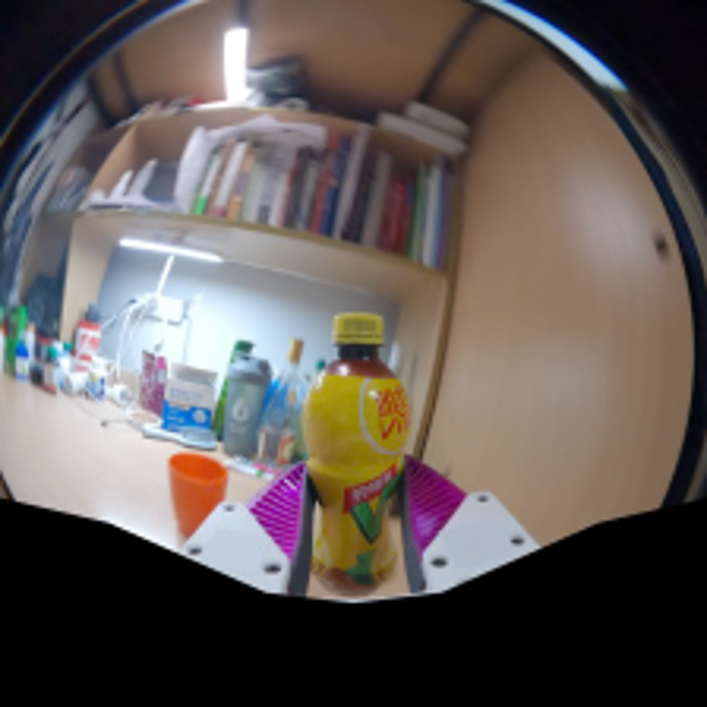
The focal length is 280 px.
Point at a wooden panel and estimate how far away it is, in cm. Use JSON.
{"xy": [553, 285], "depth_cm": 26.9}
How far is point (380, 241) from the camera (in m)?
0.568
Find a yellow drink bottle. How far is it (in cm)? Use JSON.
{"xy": [358, 443], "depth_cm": 10.1}
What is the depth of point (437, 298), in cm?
56.0
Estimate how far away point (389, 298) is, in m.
0.772
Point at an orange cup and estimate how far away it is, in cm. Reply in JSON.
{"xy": [197, 493], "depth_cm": 22.7}
